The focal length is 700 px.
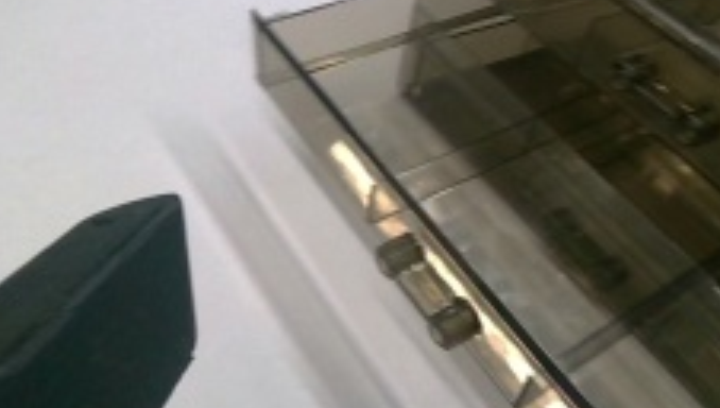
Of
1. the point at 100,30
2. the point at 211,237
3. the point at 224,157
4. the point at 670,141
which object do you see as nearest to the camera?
the point at 670,141

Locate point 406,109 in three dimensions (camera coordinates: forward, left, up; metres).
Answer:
(0.304, -0.021, 0.042)

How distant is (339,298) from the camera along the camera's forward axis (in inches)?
9.22

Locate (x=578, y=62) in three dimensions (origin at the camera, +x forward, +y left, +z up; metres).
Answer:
(0.219, -0.072, 0.046)

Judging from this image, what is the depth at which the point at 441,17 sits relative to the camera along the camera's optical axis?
271 mm

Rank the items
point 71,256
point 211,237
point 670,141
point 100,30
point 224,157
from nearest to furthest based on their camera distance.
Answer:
point 71,256 → point 670,141 → point 211,237 → point 224,157 → point 100,30

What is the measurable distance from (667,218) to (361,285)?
10.3 cm

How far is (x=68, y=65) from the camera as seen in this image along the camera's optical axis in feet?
0.97

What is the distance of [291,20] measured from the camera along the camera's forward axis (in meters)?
0.25

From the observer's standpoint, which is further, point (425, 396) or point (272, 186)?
point (272, 186)

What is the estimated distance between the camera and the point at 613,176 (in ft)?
0.72

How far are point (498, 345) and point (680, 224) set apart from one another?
0.08 meters

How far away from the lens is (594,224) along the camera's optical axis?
0.23 m

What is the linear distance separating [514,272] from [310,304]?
0.07 metres

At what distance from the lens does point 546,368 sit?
157 mm

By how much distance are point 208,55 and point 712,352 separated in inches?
9.24

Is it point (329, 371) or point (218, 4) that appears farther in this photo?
point (218, 4)

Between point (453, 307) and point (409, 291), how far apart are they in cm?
1.5

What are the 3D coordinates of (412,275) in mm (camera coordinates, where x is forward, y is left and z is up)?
(188, -15, -19)

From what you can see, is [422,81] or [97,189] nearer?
[97,189]

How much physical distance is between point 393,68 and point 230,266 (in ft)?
0.38

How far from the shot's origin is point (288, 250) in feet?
0.81

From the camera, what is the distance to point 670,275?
213 mm
